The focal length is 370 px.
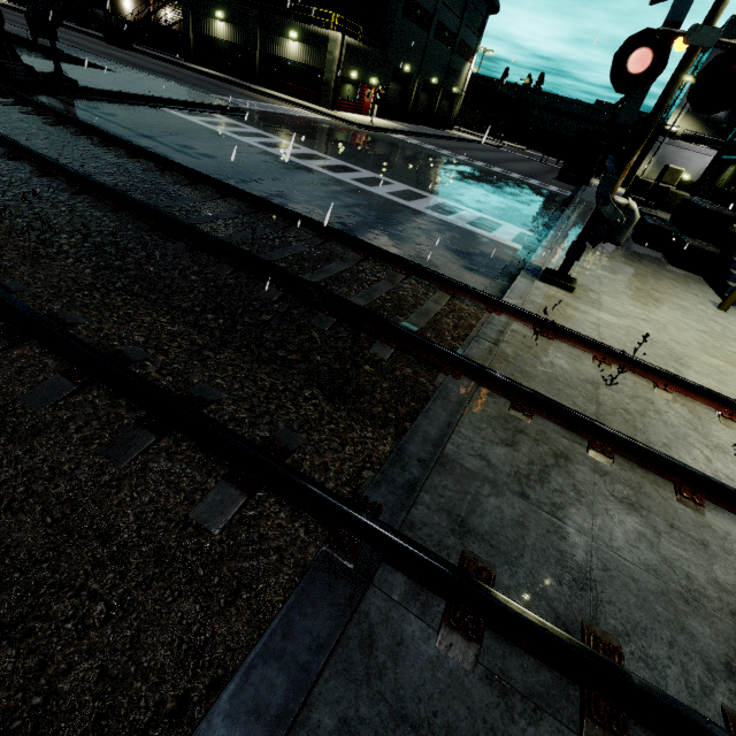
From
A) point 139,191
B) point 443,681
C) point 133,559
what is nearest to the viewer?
point 443,681

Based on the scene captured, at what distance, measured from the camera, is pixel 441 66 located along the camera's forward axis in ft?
143

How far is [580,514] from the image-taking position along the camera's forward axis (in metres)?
2.92

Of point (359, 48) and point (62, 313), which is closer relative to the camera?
point (62, 313)

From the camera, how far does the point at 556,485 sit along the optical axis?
311cm

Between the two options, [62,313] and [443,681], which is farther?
[62,313]

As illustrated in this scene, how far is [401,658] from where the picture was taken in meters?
1.89

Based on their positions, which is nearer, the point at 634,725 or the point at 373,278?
the point at 634,725

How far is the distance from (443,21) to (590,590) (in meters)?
54.0

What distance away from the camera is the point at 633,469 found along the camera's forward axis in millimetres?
3508

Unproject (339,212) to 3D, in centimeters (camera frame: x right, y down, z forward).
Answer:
(-68, -376, 888)

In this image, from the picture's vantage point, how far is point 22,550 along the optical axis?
1.93 meters

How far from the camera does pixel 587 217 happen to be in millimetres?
16266

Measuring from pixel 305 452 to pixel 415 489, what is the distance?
876 millimetres

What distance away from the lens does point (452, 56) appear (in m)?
44.6

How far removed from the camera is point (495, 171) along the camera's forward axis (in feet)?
82.9

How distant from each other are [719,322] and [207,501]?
35.2 feet

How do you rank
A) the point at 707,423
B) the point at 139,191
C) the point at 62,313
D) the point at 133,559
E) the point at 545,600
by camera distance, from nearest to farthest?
the point at 133,559 → the point at 545,600 → the point at 62,313 → the point at 707,423 → the point at 139,191

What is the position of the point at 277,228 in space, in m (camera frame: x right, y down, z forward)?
(-1.59, -2.45, 6.46)

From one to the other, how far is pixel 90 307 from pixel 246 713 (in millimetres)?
3738

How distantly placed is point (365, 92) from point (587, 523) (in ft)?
134

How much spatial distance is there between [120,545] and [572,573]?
112 inches

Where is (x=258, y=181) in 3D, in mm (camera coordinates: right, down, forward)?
(-2782, -4733, 9320)
